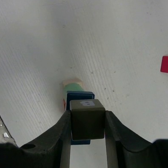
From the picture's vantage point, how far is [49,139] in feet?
0.28

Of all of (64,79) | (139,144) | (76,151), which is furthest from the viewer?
(76,151)

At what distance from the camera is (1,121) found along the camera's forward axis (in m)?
0.27

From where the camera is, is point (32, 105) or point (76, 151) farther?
point (76, 151)

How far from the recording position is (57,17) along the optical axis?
25.8cm

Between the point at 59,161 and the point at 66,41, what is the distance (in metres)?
0.22

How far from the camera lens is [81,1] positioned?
0.852ft

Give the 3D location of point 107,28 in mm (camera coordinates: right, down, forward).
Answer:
(38, -90, 273)

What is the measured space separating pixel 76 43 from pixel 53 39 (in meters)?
0.04

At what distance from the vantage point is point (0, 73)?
25.6cm

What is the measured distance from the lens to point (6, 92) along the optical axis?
0.26 m

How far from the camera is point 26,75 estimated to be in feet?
0.86

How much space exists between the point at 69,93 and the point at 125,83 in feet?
0.49

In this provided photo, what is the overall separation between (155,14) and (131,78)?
11.6cm

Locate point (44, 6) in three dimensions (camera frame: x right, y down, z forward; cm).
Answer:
(-5.8, -11.4, 25.2)

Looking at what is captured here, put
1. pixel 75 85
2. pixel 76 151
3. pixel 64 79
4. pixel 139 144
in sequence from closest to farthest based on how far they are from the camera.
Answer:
pixel 139 144 → pixel 75 85 → pixel 64 79 → pixel 76 151

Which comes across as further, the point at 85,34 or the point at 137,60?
the point at 137,60

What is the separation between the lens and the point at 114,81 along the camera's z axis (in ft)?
0.95

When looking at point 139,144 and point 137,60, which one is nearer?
point 139,144

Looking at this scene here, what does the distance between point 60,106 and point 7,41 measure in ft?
0.42

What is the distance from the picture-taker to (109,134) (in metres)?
0.09

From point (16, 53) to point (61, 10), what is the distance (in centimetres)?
9.2

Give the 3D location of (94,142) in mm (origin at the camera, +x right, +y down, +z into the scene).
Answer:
(19, 106, 301)
